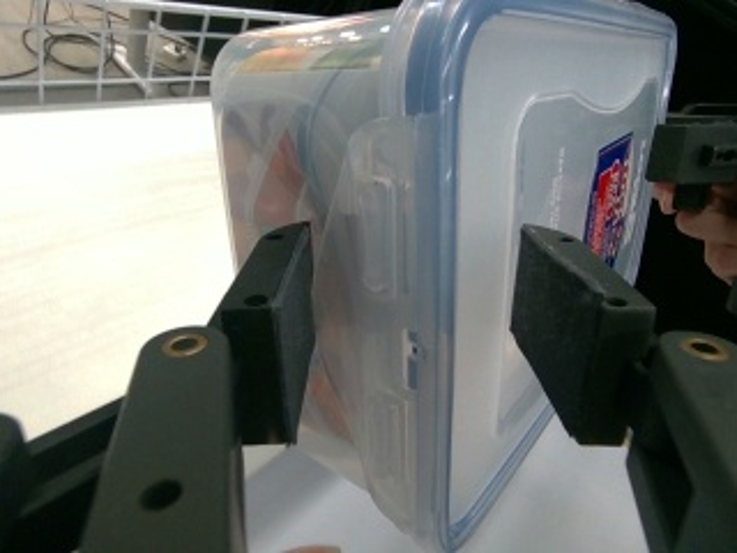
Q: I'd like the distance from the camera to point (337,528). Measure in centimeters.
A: 35.5 cm.
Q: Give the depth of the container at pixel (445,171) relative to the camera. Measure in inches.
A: 3.9 in.
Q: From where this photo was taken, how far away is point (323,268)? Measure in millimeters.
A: 130 mm.
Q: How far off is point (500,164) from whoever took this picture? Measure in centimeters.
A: 12.6 cm.
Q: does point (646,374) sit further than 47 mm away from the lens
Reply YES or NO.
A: YES.
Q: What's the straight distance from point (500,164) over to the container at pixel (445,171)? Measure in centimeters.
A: 3.4 cm.
